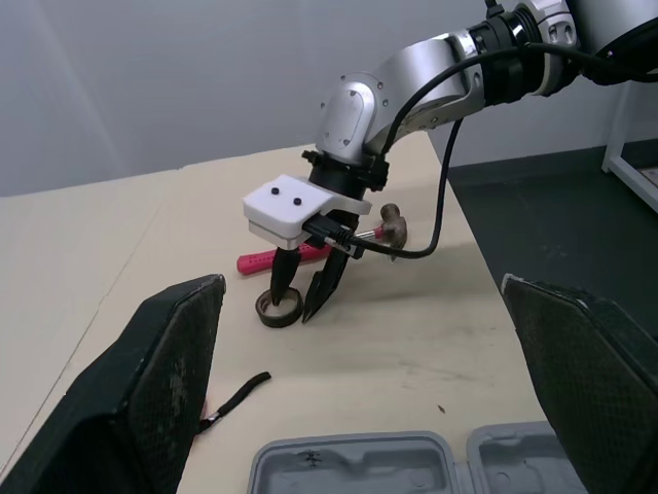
Which is closer to the camera if you compare pixel (484, 354) and pixel (79, 305)? Answer in JSON.
Answer: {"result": "pixel (484, 354)"}
Judging from the image, how far is pixel (406, 322) from pixel (373, 438) (inches)? Answer in JSON.
Answer: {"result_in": 4.3}
What's the depth of pixel (402, 285) in this frame (inches)? Answer in JSON.
Answer: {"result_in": 14.5}
What's the distance to pixel (483, 43) from the camera position (inches)? Answer in JSON.
Answer: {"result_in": 10.9}
how far away is pixel (390, 118) from the camera in this shot
Measure in inches. Answer in JSON.
Answer: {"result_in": 11.2}
Is pixel (406, 322) farther from the camera than pixel (373, 438), or is it the other way around? Answer in JSON.
Answer: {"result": "pixel (406, 322)"}
